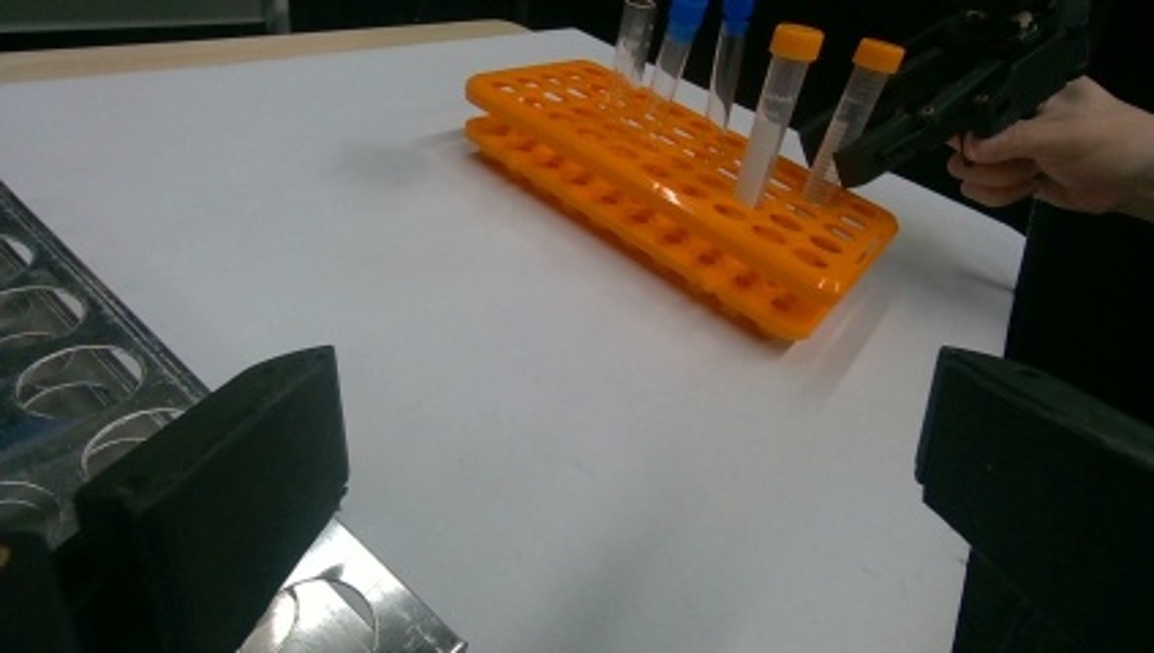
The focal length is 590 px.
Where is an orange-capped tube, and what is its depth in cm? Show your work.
Location: (880, 55)
Opposite edges: (807, 200), (886, 42)
Span in the image = √((886 - 807)² + (200 - 42)²) = 177 px
True span ≈ 8.9 cm
Distance from the camera = focal length × true span / span in the image = 590 × 8.9 / 177 = 29.7 cm
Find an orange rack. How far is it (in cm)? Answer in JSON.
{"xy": [621, 156], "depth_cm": 32.4}
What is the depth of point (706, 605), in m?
0.19
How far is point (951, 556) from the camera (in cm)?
22.6
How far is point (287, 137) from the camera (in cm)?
34.2
